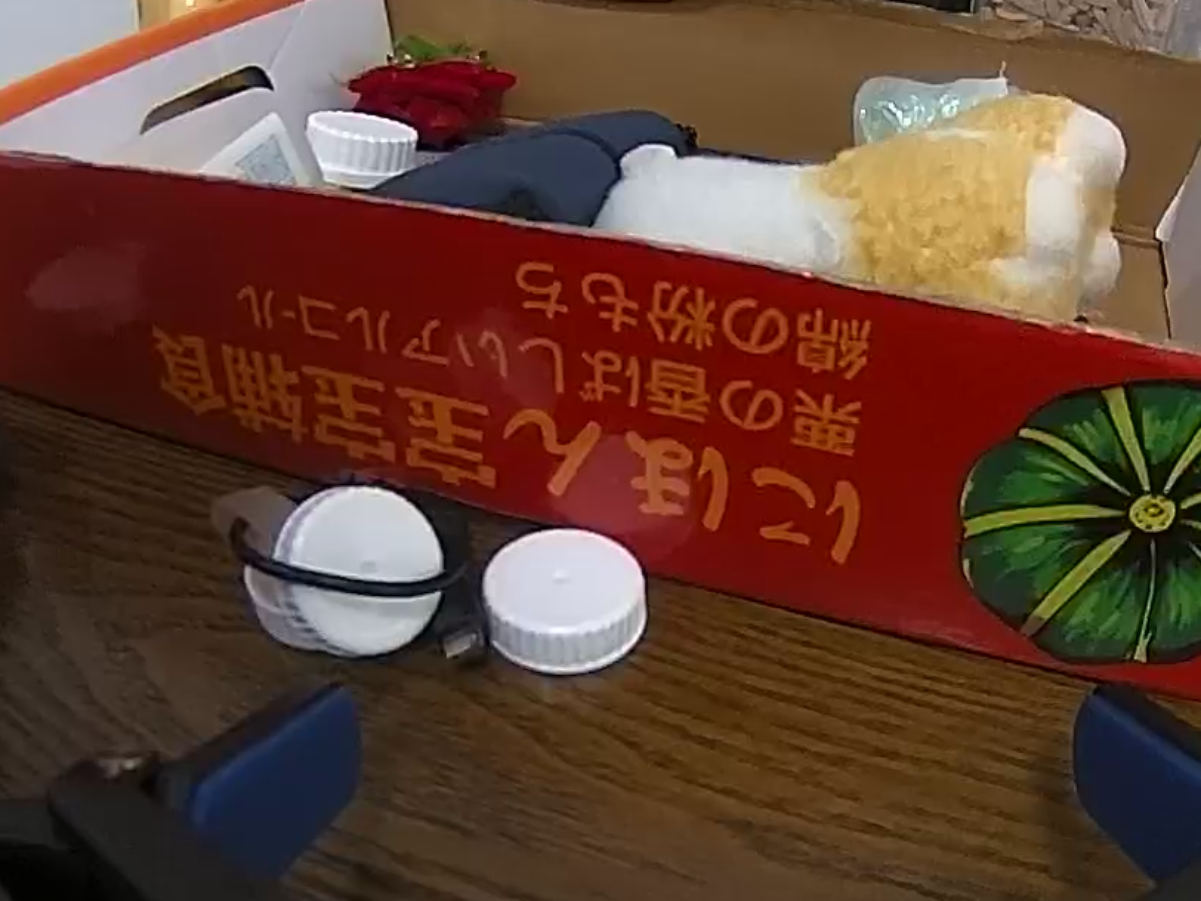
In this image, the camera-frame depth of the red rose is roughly 37.0 cm.
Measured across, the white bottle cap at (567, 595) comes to 2.8 cm.
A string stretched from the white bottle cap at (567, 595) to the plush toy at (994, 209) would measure 10.8 cm.
